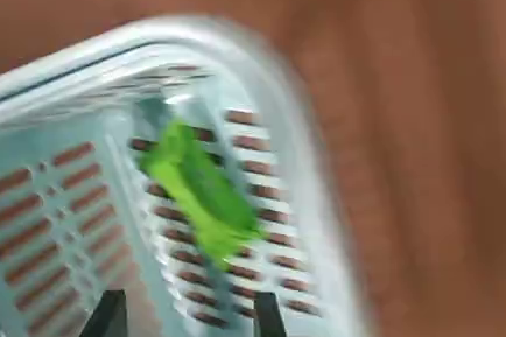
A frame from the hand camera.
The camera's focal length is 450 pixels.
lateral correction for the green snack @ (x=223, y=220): right
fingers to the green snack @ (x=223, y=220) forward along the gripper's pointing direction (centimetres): 18.7
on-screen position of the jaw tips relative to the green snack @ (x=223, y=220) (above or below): below
